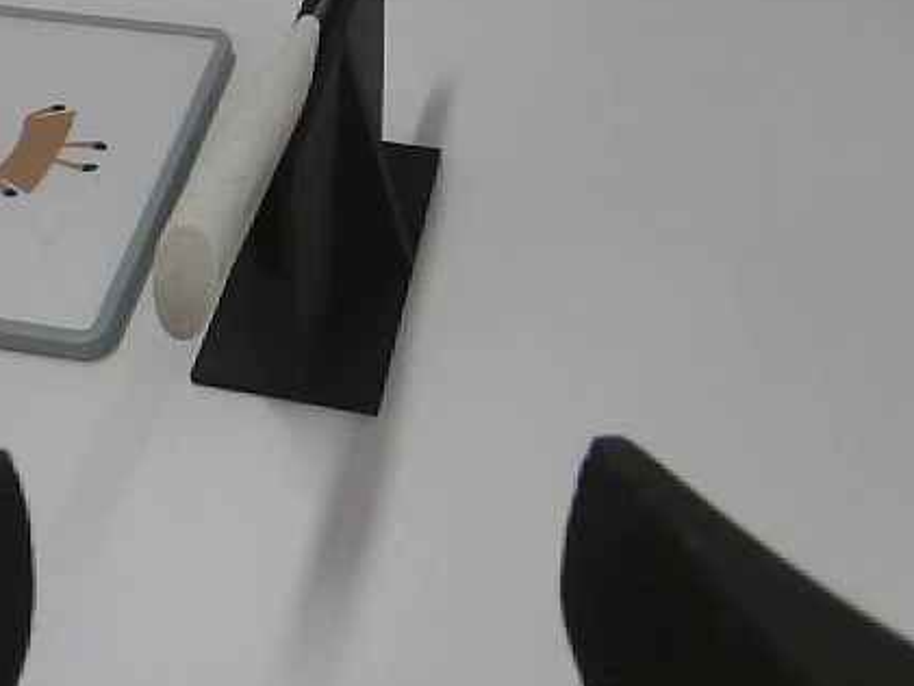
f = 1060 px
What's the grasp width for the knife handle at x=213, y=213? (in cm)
2.1 centimeters or so.
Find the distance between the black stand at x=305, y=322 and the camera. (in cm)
Estimated at 39.3 centimeters.
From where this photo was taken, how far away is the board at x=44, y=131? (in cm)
Looks like 52.3 centimeters.
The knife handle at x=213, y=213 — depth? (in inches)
Depth: 11.2 inches.
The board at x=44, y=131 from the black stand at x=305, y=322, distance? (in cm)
Straight line: 20.5 centimeters.
